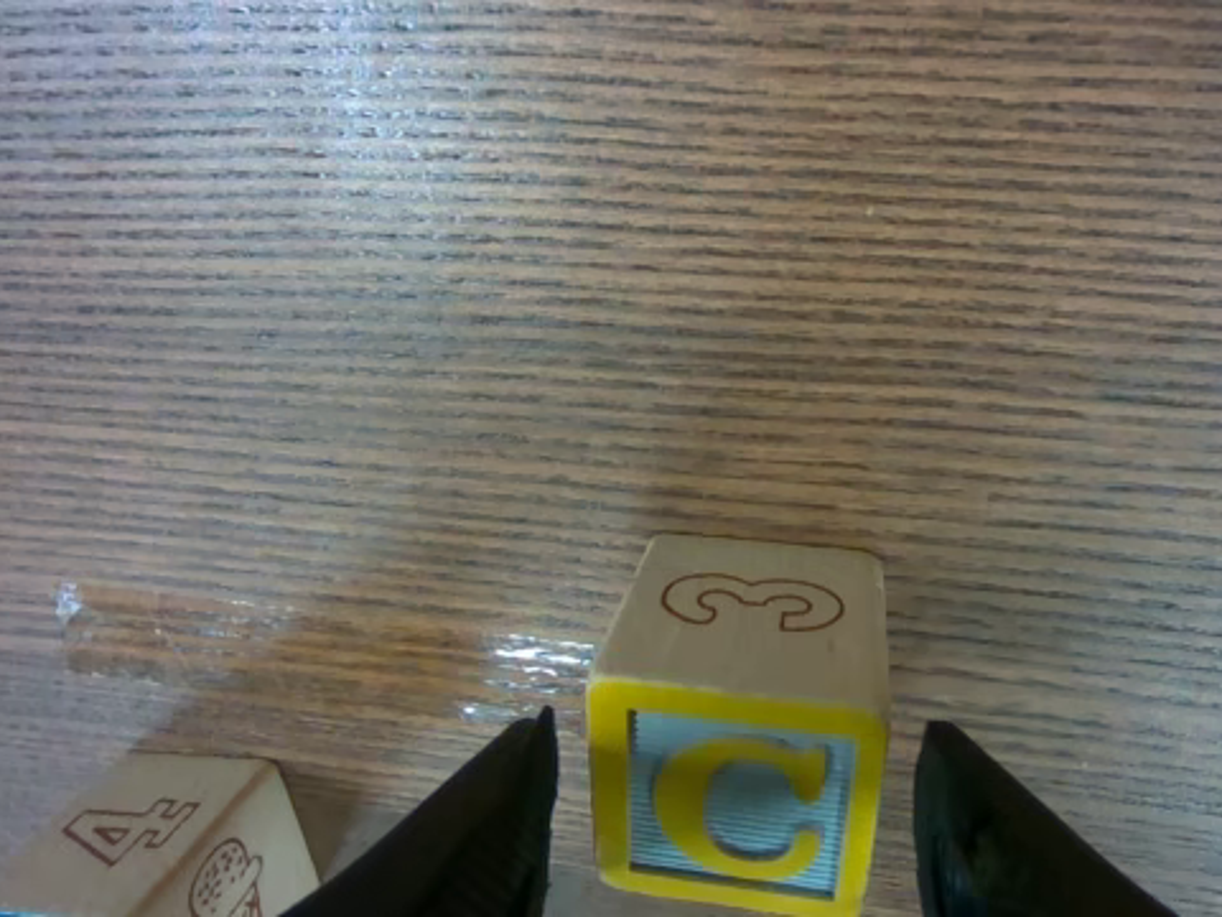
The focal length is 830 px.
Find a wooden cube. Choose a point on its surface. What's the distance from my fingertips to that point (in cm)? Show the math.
Where the fingertips would meet: pixel (733, 759), depth: about 9.5 cm
Wooden cube: pixel (739, 676), depth: about 8.1 cm
Forward = object depth - fingertip depth = 8.1 - 9.5 = -1.4 cm
Right of the fingertips: about 0.1 cm
Down from the fingertips: about -1.3 cm
Distance = sqrt(forward^2 + right^2 + down^2) = sqrt((-1.4)^2 + 0.1^2 + (-1.3)^2) = 1.9 cm
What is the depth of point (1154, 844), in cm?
11.7
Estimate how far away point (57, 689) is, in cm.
13.5
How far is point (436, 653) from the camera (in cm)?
12.1
